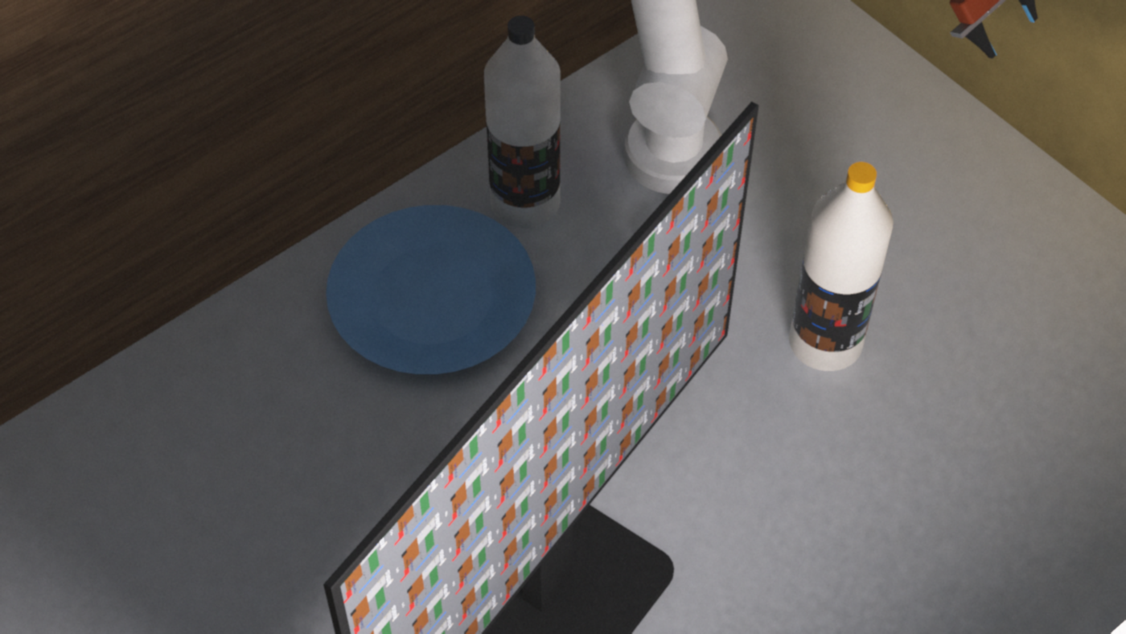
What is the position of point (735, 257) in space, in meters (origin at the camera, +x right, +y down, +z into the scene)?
(0.176, -0.060, 1.823)

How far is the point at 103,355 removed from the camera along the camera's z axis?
2.411 meters

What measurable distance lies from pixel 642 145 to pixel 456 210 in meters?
0.250

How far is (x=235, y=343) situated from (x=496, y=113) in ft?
1.361

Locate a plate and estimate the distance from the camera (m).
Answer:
[430,289], 2.162 m

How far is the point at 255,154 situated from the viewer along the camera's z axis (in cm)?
234.5

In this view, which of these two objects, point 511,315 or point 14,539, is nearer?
point 14,539

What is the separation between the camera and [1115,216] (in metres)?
2.233

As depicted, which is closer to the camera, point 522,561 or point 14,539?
point 522,561

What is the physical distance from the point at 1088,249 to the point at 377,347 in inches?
34.67

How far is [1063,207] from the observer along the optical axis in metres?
2.241

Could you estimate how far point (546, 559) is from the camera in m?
1.828

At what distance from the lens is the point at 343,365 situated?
210.3 centimetres

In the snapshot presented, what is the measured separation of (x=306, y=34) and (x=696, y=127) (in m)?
0.513

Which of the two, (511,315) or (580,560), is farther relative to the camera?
(511,315)

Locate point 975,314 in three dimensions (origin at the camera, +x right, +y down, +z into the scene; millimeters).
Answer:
(495, -2, 2146)

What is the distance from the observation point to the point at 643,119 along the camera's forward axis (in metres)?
2.165

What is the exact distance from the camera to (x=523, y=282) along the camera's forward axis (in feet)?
7.061
